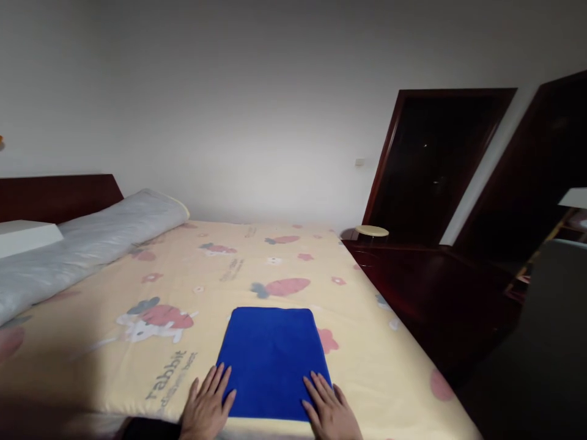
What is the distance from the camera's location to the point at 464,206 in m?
2.65

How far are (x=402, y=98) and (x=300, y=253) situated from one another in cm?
192.8

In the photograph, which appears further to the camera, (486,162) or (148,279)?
(486,162)

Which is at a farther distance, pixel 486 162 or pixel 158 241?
pixel 486 162

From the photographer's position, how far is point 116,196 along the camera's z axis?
1498mm

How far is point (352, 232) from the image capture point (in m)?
2.20

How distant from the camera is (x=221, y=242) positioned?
131.3 centimetres

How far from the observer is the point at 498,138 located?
208.8 centimetres

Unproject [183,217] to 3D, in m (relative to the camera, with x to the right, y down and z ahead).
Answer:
(-1.000, -0.033, 1.604)

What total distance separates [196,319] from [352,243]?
223.8 cm

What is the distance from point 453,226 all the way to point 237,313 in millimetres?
3119

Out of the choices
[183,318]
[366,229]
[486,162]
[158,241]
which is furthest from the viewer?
[486,162]

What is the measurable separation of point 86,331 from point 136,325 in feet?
0.51

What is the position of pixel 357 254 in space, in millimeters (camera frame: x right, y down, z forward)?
(733, 538, 2373)

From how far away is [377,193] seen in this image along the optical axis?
219.4 cm

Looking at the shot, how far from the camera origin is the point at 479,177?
2393 millimetres

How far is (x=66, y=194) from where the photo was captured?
1.14 meters

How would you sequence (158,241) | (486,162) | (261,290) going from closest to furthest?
(261,290), (158,241), (486,162)

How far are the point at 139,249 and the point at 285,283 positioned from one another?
101.9 cm

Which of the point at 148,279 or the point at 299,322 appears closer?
the point at 299,322

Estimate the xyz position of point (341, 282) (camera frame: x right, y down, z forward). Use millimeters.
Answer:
(226, 401, 969)

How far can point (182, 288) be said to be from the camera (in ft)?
2.65

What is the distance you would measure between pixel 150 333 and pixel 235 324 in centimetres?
28.5
